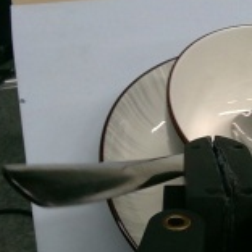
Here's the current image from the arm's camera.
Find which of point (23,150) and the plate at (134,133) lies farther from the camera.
Point (23,150).

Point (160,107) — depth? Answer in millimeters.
217 millimeters.

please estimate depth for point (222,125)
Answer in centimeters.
18 centimeters.

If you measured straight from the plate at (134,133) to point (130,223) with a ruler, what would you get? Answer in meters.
0.06 meters.

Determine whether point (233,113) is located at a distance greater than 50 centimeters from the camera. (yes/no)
No.

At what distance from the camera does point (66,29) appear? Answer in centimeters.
31 centimeters.

